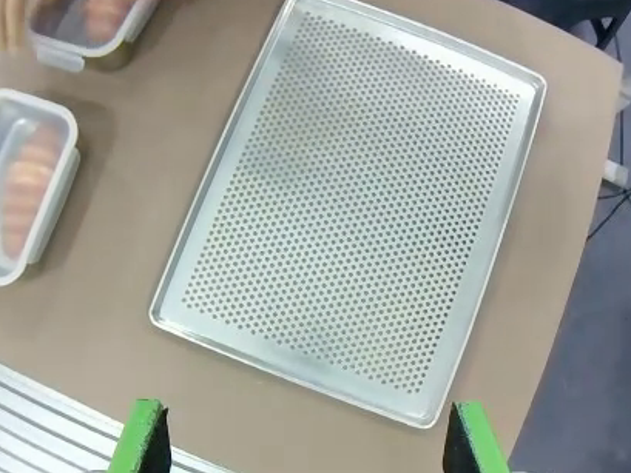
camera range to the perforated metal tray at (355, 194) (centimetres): 57
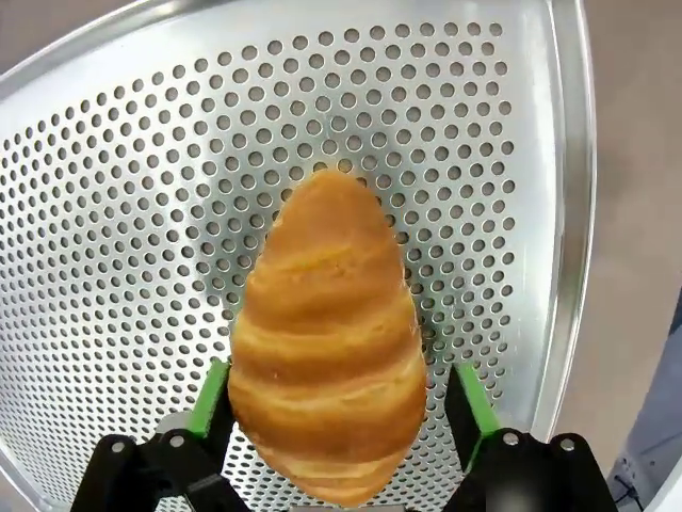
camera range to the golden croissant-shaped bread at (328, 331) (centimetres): 10
